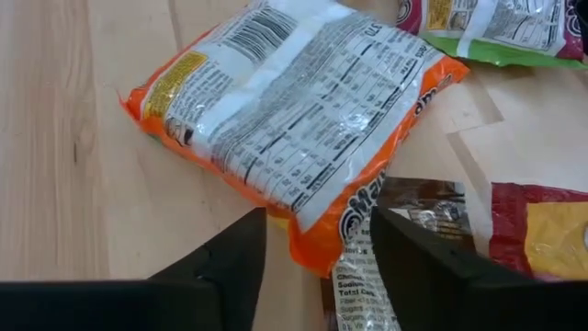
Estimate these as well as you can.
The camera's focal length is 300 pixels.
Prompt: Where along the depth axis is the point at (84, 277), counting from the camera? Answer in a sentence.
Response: The depth at the point at (84, 277) is 117mm.

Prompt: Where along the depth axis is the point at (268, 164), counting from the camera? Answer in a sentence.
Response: The depth at the point at (268, 164) is 108mm.

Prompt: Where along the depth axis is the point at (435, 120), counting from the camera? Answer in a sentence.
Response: The depth at the point at (435, 120) is 171mm.

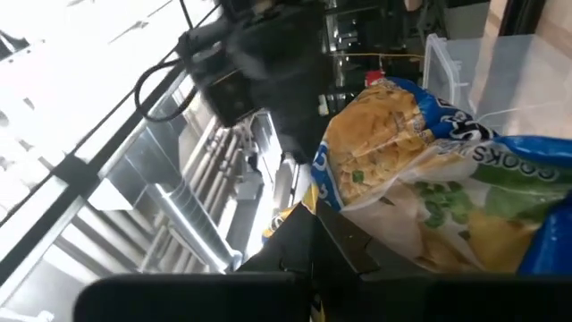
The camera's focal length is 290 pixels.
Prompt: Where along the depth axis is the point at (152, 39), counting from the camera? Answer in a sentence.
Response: The depth at the point at (152, 39) is 2605mm.

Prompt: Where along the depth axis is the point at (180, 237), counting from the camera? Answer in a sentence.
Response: The depth at the point at (180, 237) is 3021mm.

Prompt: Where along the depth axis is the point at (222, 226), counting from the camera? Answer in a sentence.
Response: The depth at the point at (222, 226) is 3861mm.

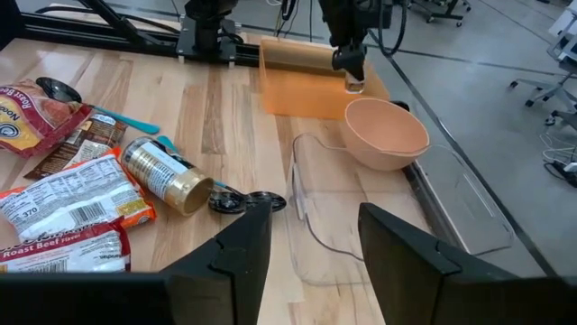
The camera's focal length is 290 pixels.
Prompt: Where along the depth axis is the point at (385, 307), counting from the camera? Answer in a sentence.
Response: The depth at the point at (385, 307) is 85mm.

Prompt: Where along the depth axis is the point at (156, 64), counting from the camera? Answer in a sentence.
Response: The depth at the point at (156, 64) is 605mm.

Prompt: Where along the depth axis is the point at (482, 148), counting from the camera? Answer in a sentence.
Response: The depth at the point at (482, 148) is 2221mm.

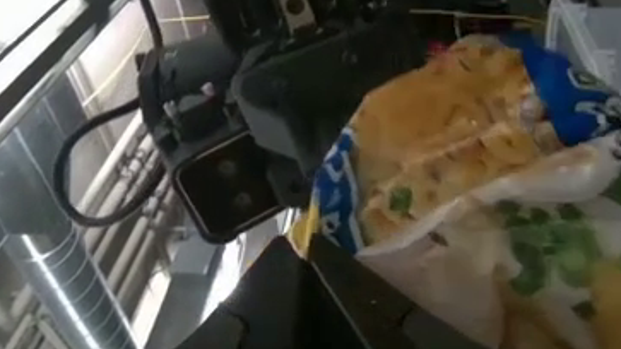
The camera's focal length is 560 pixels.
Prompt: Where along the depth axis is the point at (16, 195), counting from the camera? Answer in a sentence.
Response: The depth at the point at (16, 195) is 2063mm.

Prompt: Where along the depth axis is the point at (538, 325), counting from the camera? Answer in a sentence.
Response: The depth at the point at (538, 325) is 111mm.

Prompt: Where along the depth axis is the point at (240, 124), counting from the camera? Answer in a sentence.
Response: The depth at the point at (240, 124) is 233mm.

